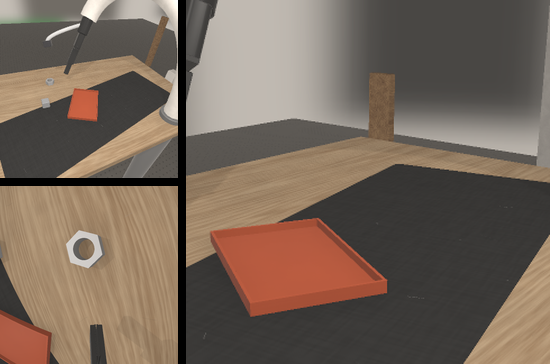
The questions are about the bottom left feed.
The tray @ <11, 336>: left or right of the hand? left
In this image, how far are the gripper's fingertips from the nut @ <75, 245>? 8 cm
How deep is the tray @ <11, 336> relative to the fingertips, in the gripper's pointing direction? 5 cm
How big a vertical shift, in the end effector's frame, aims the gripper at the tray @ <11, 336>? down: 9 cm
